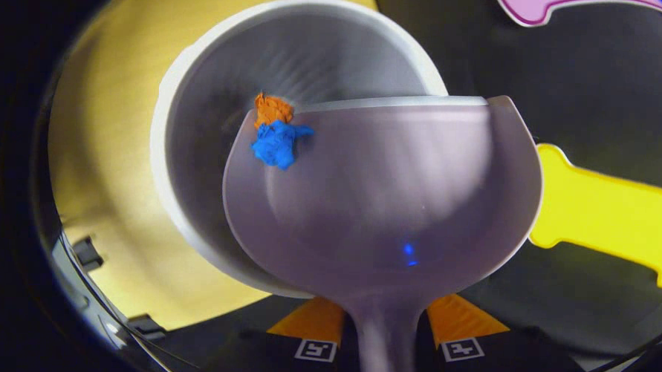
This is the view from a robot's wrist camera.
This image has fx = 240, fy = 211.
Who's farther from the camera here, the spot at pixel (490, 35) or the dustpan at (392, 194)?
the spot at pixel (490, 35)
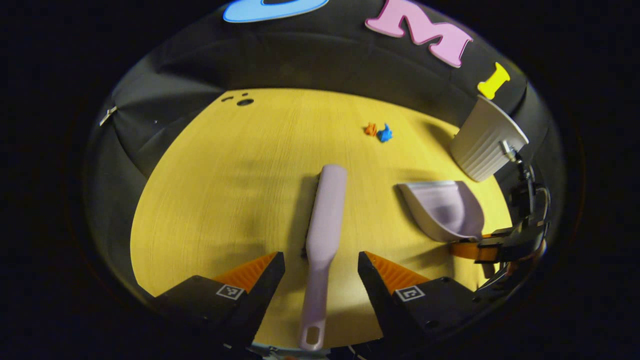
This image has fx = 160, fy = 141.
Who's farther from the camera here, the spot at pixel (303, 148) or the spot at pixel (429, 120)?
the spot at pixel (429, 120)
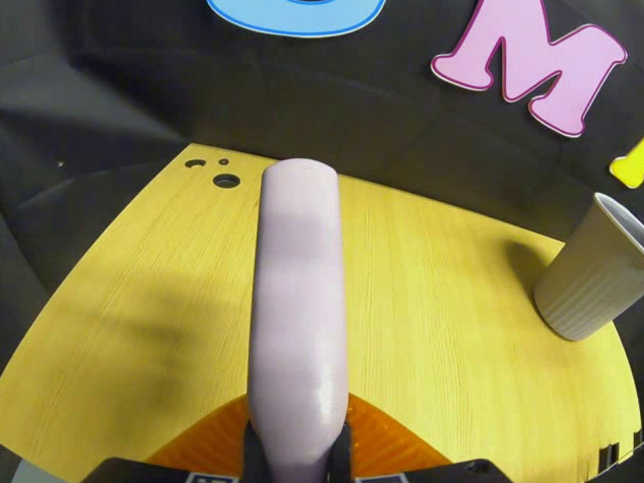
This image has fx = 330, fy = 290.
Who's farther from the camera here, the broom at (300, 303) or the yellow wooden desktop at (457, 335)?
the yellow wooden desktop
